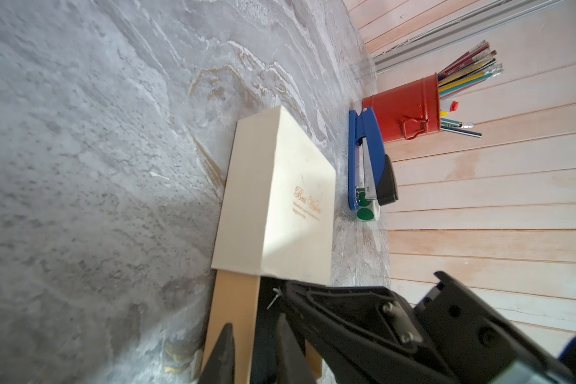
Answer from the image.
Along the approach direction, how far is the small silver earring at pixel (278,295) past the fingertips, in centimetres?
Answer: 4 centimetres
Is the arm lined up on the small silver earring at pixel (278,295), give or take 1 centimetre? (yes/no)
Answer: No
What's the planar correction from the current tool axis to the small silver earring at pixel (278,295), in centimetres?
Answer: Right 1 centimetre, then down 2 centimetres
